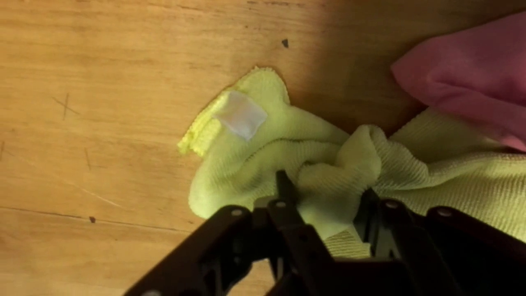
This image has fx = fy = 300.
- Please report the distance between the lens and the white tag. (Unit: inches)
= 6.3
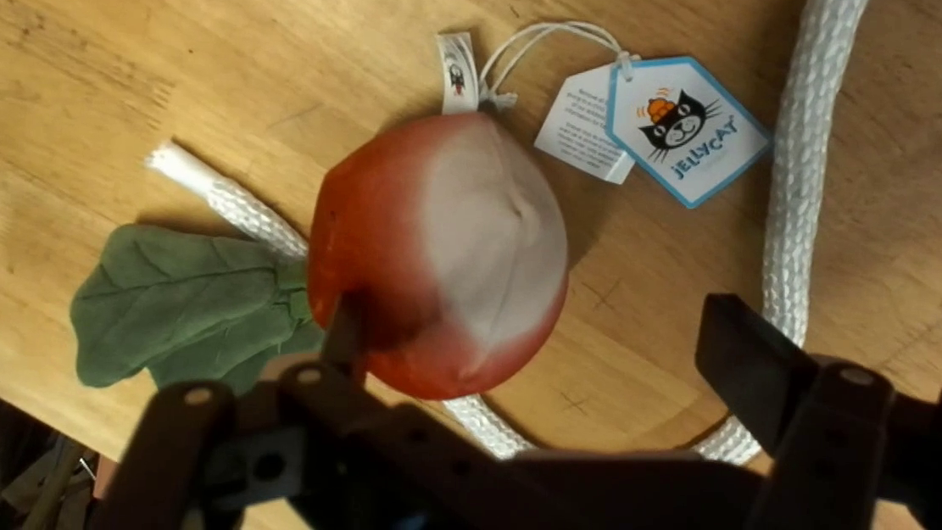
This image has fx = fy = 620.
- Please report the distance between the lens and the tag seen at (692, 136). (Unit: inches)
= 7.4
